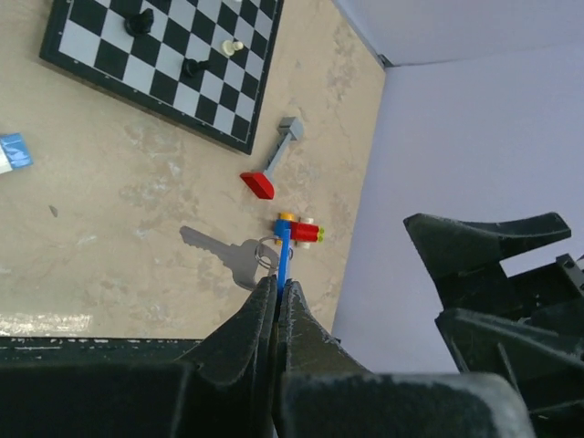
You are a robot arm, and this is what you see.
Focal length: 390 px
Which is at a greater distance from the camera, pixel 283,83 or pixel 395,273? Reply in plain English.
Out of pixel 283,83 and pixel 395,273, the one further from the camera is pixel 395,273.
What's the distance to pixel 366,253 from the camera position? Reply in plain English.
Along the camera's viewing axis, pixel 366,253 is 96.0 cm out.
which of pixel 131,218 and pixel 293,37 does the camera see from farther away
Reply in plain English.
Of pixel 131,218 and pixel 293,37, the camera is farther from pixel 293,37.
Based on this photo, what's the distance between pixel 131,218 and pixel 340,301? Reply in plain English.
The distance of pixel 131,218 from pixel 340,301 is about 59.4 cm.
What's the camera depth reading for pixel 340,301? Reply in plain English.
Seen from the camera, pixel 340,301 lies at a depth of 96.8 cm.
